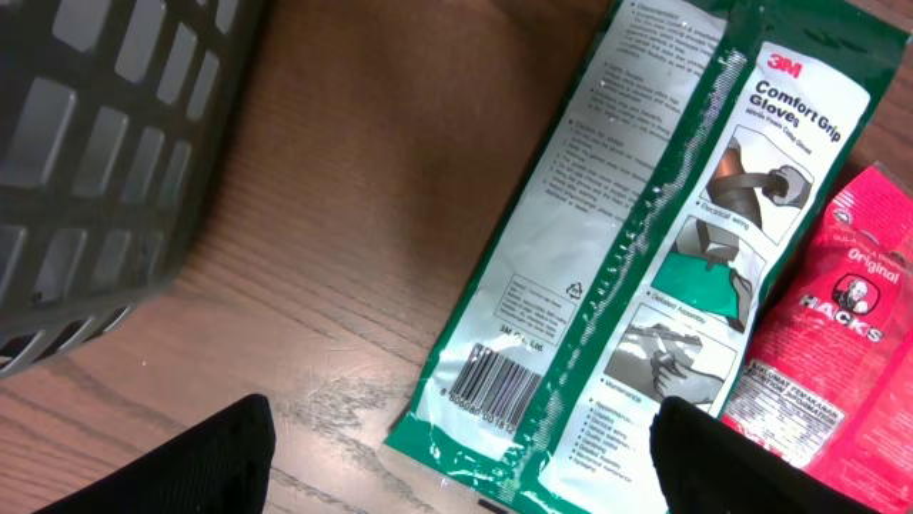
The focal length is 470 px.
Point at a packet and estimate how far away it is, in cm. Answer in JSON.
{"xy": [638, 250], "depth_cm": 21.9}
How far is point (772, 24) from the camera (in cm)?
22.1
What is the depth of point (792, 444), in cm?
20.8
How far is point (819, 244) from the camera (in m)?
0.218
